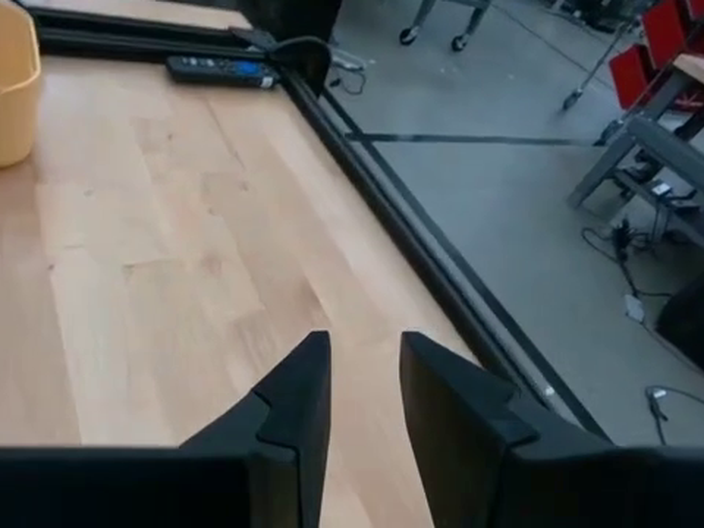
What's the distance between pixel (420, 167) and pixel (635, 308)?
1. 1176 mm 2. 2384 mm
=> 1.
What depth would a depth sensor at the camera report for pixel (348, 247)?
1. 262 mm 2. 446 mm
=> 2.
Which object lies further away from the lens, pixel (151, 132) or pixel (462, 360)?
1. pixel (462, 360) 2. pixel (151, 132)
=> 2.
